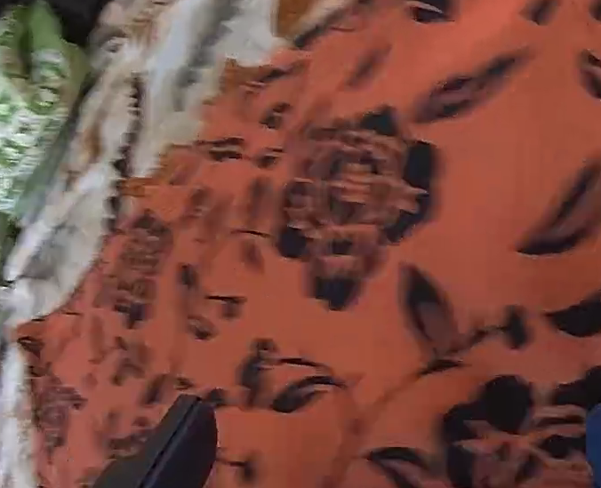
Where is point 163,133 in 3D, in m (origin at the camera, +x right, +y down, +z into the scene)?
(-0.112, -0.087, 0.426)

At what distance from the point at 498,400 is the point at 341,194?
96 mm

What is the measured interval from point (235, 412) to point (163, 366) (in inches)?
3.03

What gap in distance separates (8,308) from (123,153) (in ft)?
1.391

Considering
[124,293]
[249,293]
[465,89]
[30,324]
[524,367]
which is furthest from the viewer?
[30,324]

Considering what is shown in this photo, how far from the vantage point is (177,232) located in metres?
0.284

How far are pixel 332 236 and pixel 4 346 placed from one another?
0.732 m

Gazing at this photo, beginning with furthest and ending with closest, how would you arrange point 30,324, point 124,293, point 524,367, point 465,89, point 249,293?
point 30,324 > point 124,293 > point 249,293 > point 465,89 > point 524,367

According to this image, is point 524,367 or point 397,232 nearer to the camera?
point 524,367

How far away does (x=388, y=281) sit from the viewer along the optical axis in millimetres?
162

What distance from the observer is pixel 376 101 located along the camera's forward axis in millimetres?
193

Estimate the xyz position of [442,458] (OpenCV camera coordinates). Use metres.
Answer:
(0.034, 0.054, 0.127)

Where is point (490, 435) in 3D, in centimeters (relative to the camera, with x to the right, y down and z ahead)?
(4.4, 4.6, 11.9)

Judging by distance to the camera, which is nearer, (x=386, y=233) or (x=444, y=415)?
(x=444, y=415)

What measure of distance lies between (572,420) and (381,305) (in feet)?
0.227

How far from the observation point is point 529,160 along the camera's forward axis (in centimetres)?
13.1

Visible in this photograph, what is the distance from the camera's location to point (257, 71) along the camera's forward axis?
0.281 metres

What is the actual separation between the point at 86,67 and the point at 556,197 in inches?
25.97

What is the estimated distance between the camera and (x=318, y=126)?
0.711ft

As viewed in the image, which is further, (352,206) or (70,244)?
(70,244)

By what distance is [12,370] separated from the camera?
66.5 cm

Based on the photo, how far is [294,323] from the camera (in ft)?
0.623

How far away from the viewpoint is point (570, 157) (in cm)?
12.1
